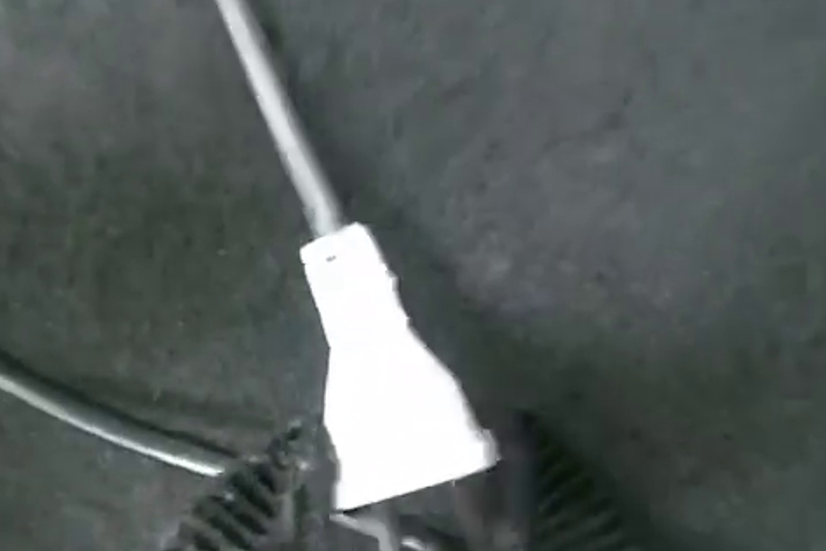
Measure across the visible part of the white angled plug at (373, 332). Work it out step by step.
Real span ~ 4.2 cm
Edge pixels: (343, 229), (419, 488)
Apparent span = sqrt((419 - 343)**2 + (488 - 229)**2) = 270 px
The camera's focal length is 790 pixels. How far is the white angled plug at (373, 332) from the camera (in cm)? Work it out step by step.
Depth = focal length * real span / apparent span = 790 * 4.2 / 270 = 12.3 cm
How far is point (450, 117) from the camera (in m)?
0.119
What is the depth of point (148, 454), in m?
0.145
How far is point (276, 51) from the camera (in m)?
0.116
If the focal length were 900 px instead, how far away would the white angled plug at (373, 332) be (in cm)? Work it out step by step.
Depth = focal length * real span / apparent span = 900 * 4.2 / 270 = 14.0 cm
